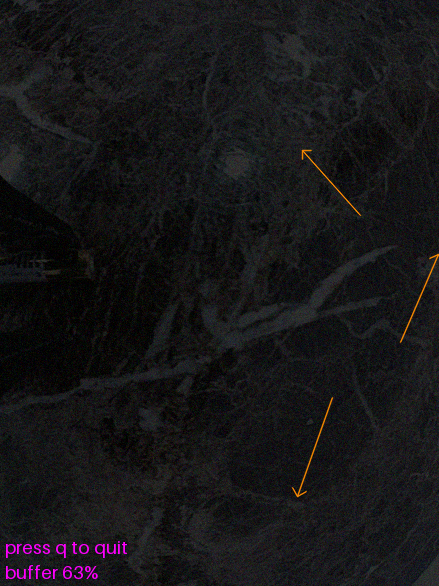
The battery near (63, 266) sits 0.090 m from the camera.
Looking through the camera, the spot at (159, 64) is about 0.101 m away.
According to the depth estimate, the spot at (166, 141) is 0.101 m from the camera.
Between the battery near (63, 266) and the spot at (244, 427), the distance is 0.082 m.
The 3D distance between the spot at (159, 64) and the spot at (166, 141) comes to 0.037 m.
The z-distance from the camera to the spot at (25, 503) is 0.092 m.
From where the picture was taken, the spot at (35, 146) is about 0.095 m away.
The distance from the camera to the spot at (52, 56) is 0.095 m.
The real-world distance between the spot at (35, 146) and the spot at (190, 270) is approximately 0.075 m.
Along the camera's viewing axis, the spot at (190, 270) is 0.102 m out.
